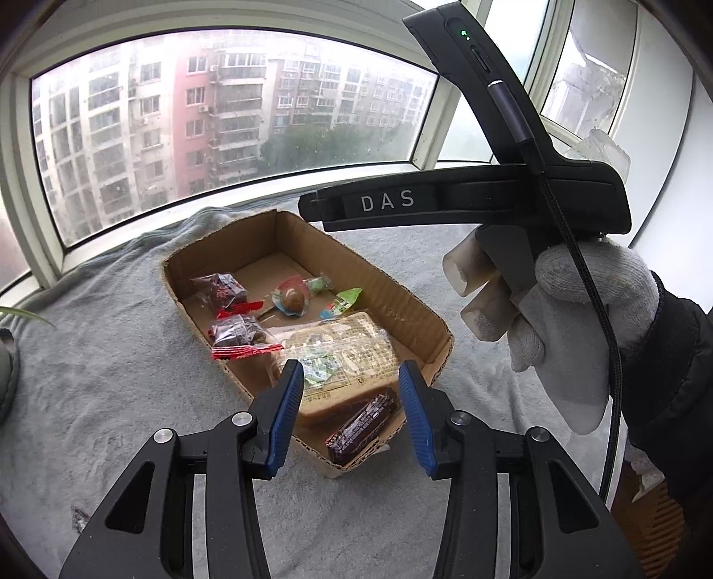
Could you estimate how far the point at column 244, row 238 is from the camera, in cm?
30.8 centimetres
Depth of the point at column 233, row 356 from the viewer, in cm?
18.8 centimetres
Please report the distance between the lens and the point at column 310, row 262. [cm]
33.7 centimetres
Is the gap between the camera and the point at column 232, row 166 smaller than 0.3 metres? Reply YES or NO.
NO
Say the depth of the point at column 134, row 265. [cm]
29.4 centimetres
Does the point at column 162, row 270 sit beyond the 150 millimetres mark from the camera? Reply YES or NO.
YES
